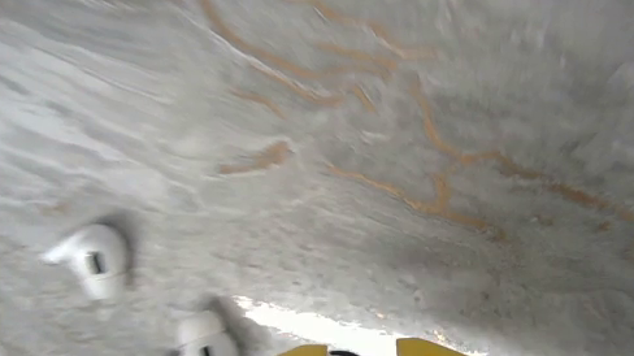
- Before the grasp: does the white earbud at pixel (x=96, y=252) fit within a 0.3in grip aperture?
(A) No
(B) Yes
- (A)
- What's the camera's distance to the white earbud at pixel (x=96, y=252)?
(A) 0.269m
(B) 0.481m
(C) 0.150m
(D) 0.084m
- (C)
